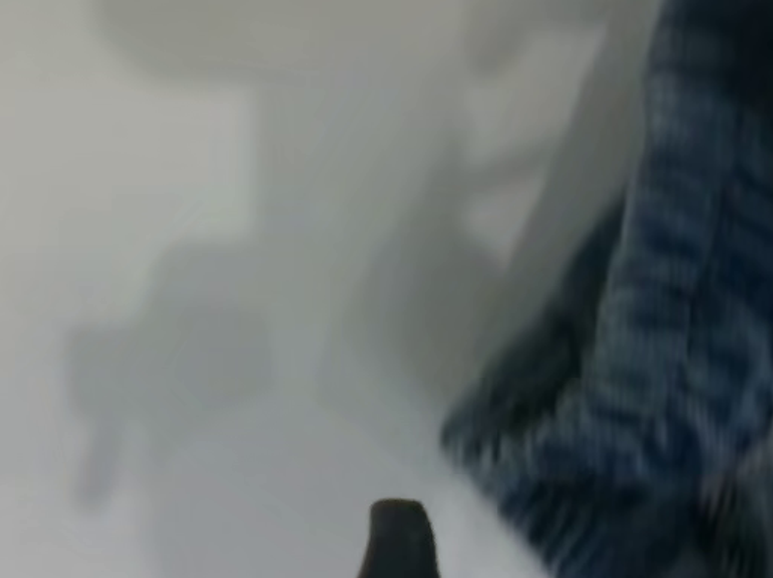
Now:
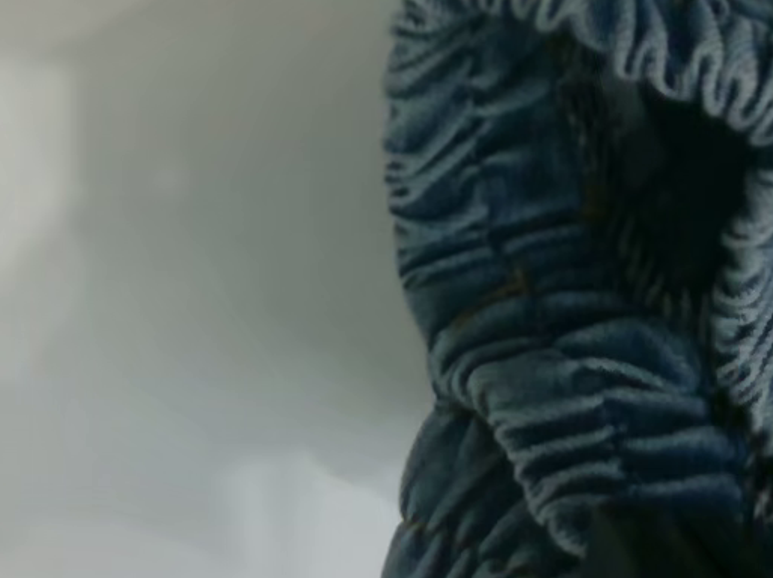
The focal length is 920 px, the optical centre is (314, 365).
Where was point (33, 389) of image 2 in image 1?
[279, 402]
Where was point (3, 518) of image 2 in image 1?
[212, 515]
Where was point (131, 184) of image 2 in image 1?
[431, 238]
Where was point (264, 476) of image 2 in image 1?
[459, 548]
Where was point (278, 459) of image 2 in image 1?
[477, 536]
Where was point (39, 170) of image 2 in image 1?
[354, 204]
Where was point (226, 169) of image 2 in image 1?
[522, 247]
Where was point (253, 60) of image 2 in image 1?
[580, 155]
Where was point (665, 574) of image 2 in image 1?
on the gripper
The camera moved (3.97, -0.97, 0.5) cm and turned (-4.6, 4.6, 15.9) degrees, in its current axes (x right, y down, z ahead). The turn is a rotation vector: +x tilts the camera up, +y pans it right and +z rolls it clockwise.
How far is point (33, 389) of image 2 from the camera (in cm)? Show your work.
Match in image 1: (279, 402)
Lens distortion: small
Without the rotation = (279, 402) rotated by (4.6, -4.6, -15.9) degrees = (207, 347)
Shift in x = 207 - 33 = 174 px
Pixels from centre = 207 - 314 = -107 px
Depth = (focal length * move right - pixels from centre * move ahead) / shift = (920 * 3.97 - (-107) * 0.5) / 174 = (3652.4 - (-53.5)) / 174 = 3705.9 / 174 = 21.3 cm
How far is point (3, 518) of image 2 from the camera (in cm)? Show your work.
Match in image 1: (212, 515)
Lens distortion: small
Without the rotation = (212, 515) rotated by (4.6, -4.6, -15.9) degrees = (174, 474)
Shift in x = 174 - 3 = 171 px
Pixels from centre = 174 - 314 = -140 px
Depth = (focal length * move right - pixels from centre * move ahead) / shift = (920 * 3.97 - (-140) * 0.5) / 171 = (3652.4 - (-70)) / 171 = 3722.4 / 171 = 21.8 cm
